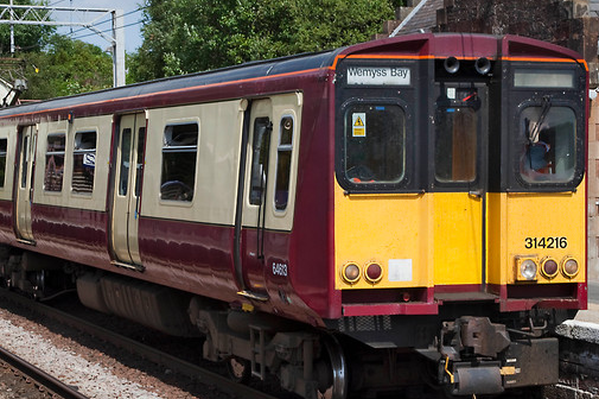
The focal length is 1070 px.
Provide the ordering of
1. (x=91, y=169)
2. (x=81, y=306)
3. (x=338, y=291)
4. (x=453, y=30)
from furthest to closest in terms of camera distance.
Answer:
(x=453, y=30) → (x=81, y=306) → (x=91, y=169) → (x=338, y=291)

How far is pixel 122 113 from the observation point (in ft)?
41.6

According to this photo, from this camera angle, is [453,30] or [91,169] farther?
[453,30]

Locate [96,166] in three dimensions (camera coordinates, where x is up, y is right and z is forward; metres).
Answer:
(0.41, -2.56, 13.36)

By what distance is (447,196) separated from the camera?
8860 millimetres

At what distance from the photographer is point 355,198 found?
8.49 metres

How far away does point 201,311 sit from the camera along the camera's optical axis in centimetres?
1126

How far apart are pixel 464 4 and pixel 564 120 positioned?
11.9m

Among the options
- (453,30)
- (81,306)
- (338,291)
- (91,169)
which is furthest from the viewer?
(453,30)

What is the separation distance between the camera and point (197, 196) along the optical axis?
10.6 meters

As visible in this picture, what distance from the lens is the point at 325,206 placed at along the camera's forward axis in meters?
8.41

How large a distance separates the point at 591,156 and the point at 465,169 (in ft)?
31.6

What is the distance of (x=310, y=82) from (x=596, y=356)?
3.57 meters

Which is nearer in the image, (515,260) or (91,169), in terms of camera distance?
(515,260)

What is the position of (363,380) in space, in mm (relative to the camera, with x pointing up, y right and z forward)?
(-1568, 553, 9298)

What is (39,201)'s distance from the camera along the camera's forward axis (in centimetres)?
1544

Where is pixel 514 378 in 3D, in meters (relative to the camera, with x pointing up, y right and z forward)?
(-1.45, 1.74, 8.76)

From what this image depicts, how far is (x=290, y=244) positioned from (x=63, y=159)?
6752mm

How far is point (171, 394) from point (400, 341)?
3286 millimetres

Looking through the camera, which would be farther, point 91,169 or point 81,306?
point 81,306

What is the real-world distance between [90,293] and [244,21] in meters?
22.3

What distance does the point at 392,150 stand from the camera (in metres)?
8.66

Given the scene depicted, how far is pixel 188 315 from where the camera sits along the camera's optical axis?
12219 mm
